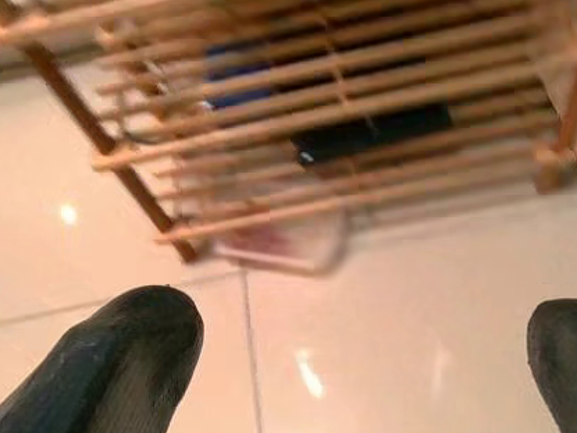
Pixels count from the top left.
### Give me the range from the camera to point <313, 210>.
roughly 85.0 cm

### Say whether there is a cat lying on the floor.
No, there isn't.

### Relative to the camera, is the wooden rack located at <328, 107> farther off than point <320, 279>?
no

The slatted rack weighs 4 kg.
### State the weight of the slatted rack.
The slatted rack weighs 4 kg.

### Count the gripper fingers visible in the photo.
Two gripper fingers.

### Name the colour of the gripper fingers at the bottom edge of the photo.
The gripper fingers are black.

